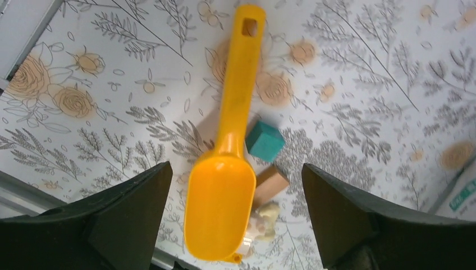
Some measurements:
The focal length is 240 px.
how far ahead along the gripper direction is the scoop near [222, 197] 14mm
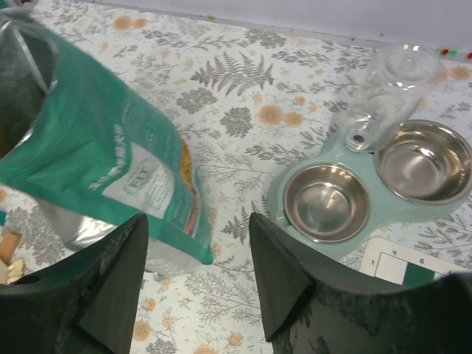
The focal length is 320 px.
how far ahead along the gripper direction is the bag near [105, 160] 69mm
